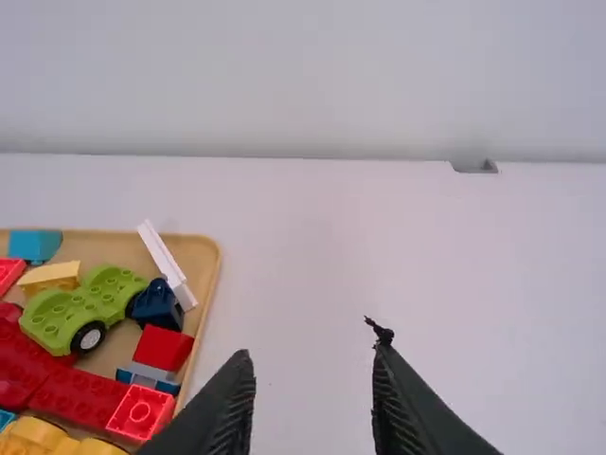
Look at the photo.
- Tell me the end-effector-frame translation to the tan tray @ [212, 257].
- Left 0.105 metres; down 0.125 metres; forward 0.269 metres
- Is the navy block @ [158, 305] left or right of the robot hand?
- Left
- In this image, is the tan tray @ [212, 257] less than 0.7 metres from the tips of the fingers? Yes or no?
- Yes
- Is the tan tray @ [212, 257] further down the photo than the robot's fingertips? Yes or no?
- No
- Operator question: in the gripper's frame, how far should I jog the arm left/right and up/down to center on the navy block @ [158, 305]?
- Left 0.128 metres; down 0.118 metres
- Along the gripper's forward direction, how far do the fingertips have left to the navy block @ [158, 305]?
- 0.178 metres
